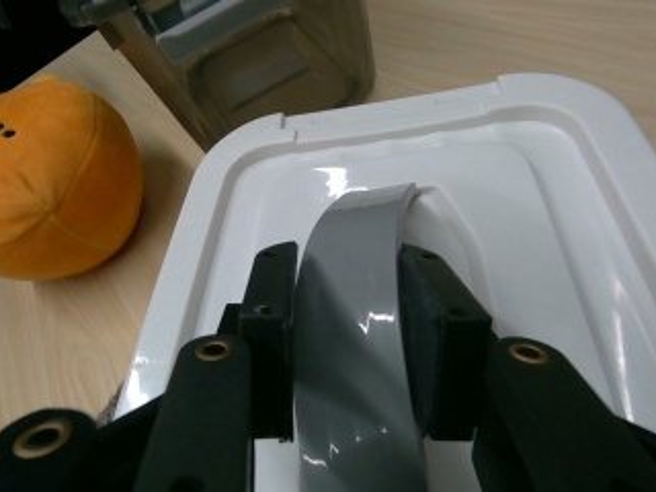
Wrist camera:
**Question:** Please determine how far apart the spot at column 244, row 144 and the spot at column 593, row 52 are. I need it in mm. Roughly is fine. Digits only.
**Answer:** 212

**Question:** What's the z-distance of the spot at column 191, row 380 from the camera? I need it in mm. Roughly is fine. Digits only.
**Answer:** 61

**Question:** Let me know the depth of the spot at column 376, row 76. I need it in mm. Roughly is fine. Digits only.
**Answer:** 315

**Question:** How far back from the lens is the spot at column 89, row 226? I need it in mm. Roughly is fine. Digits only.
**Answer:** 241

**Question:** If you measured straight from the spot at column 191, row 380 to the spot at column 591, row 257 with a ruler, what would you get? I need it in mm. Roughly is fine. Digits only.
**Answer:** 123

